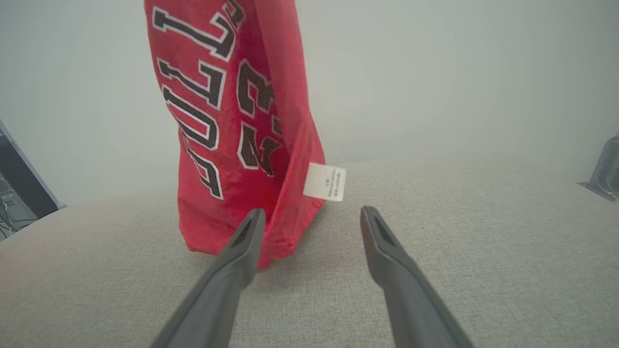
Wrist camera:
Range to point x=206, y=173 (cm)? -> roughly 19.1 cm
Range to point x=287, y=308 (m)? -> roughly 0.208 m
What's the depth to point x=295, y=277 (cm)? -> roughly 23.3 cm
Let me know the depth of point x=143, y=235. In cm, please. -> roughly 34.1 cm
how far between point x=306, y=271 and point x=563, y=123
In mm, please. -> roughly 915 mm
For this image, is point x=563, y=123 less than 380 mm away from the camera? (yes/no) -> no
